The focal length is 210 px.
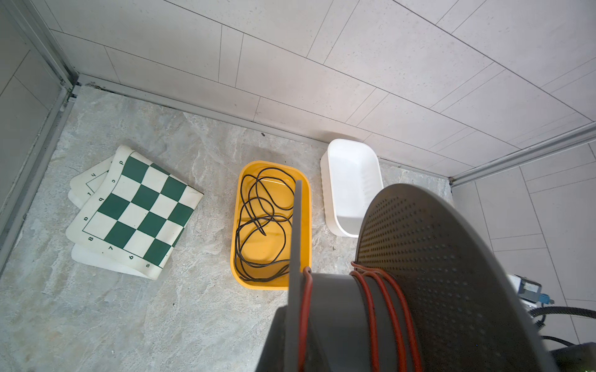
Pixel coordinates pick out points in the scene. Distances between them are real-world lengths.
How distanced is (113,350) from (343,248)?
48.7cm

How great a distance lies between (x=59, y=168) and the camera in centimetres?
37.8

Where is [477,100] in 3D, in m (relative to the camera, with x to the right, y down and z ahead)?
(0.439, -0.212, 0.481)

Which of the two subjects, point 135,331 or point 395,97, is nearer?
point 135,331

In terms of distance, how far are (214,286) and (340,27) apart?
50.0 centimetres

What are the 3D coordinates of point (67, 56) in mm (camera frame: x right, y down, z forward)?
(-443, -268, 419)

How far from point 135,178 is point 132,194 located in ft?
0.096

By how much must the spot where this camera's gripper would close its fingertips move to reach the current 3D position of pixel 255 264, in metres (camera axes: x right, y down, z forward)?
(-0.067, 0.082, 0.348)

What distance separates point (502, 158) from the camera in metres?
0.682

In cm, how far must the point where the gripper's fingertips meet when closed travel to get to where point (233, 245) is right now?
30.7

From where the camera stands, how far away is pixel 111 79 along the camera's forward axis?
0.464 metres

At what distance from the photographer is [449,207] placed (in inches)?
3.45

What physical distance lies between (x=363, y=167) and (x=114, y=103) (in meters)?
0.626

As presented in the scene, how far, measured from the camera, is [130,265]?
0.363 m

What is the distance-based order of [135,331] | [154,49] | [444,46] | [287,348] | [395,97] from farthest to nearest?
[395,97]
[154,49]
[444,46]
[135,331]
[287,348]

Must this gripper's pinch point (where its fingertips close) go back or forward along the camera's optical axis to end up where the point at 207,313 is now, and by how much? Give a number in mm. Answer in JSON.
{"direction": "forward", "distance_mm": 302}

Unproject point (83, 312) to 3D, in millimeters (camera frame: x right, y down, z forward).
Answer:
(-332, 174, 337)

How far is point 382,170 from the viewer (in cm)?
67.2

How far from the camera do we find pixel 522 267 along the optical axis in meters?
0.620

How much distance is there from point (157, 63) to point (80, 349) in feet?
1.624

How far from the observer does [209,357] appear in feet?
1.244

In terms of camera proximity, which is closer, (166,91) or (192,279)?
(192,279)

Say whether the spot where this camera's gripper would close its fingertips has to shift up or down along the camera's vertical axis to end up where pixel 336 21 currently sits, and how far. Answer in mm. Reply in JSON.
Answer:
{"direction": "up", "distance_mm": 327}

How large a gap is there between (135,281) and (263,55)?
0.460m

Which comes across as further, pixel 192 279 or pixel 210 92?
pixel 210 92

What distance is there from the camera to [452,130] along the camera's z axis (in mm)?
579

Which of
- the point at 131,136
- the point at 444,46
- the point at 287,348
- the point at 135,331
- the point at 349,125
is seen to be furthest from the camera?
the point at 349,125
